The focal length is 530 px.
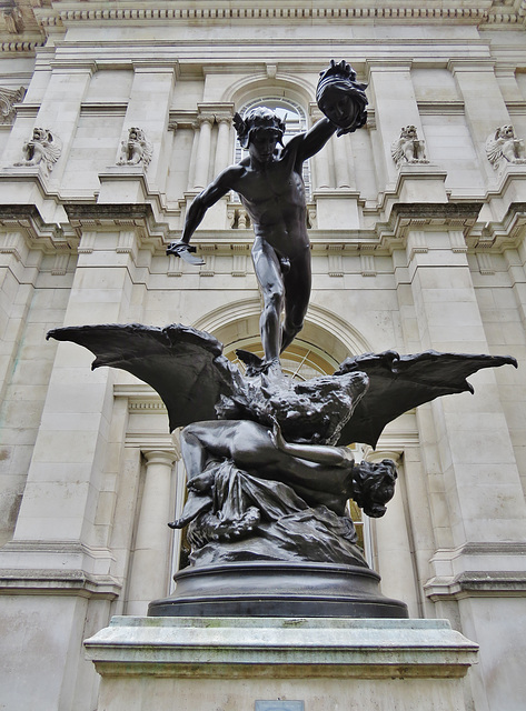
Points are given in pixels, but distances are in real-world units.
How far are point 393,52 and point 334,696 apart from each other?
49.9ft

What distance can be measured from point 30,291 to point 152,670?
9278 millimetres

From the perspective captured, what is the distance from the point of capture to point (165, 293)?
10359 millimetres

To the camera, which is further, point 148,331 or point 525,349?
point 525,349

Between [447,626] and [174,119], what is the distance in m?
13.3

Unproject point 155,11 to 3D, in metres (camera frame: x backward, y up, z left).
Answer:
(-14.59, 9.46, 2.96)

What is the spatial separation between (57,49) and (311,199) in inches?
327

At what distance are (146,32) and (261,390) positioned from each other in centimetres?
1441

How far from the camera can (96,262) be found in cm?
989

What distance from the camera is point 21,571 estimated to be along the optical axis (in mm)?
6953

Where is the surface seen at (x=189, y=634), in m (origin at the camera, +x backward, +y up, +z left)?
(-2.49, -1.31, 0.34)

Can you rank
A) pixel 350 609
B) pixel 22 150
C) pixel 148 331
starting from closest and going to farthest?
pixel 350 609 < pixel 148 331 < pixel 22 150

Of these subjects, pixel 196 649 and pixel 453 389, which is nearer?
pixel 196 649

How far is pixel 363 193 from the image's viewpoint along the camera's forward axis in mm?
12039

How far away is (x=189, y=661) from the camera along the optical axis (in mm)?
2395

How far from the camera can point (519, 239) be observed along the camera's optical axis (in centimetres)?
1041

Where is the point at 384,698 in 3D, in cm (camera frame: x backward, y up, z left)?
(-238, -154, -54)

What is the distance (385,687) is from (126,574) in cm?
638

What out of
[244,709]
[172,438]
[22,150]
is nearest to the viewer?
[244,709]

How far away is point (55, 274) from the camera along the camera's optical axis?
10.7 m

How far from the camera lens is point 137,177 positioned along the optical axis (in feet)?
35.4

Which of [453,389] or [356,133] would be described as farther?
[356,133]

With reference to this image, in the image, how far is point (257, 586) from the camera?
2.86m
